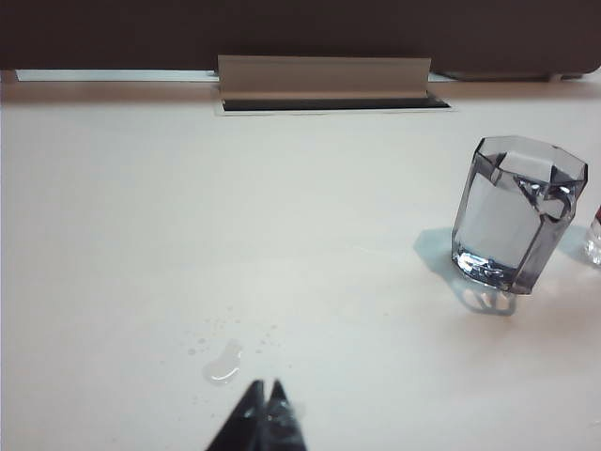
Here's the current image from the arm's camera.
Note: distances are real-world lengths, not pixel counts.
Question: Give an estimate of the distance between point (488, 132) and point (181, 34).
Answer: 50.0 cm.

Question: Estimate the distance from the camera to the mug at (515, 213).
Answer: 29.8 cm.

Question: Check whether the distance from the camera to point (382, 146) exceeds 77 cm.
Answer: No.

Question: Which of point (528, 78) and point (566, 133) is at the greater distance from the camera?
Answer: Point (528, 78).

Question: Is point (488, 132) at less than 140 cm from the camera?
Answer: Yes.

